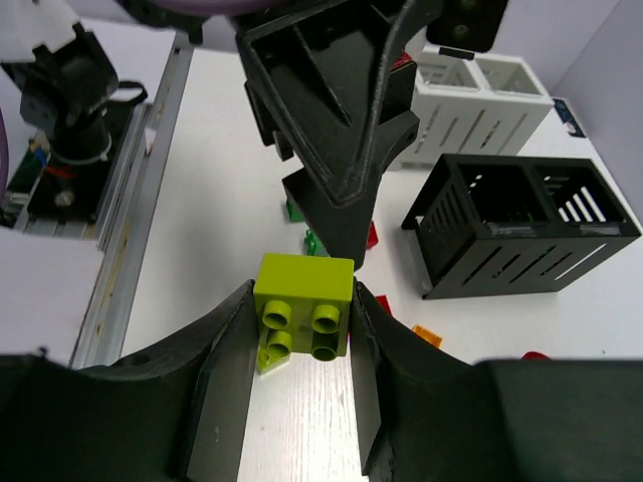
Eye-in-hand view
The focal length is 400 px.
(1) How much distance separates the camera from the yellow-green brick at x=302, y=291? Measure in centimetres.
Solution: 12.5cm.
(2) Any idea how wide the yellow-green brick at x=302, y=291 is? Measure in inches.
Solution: 1.2in.
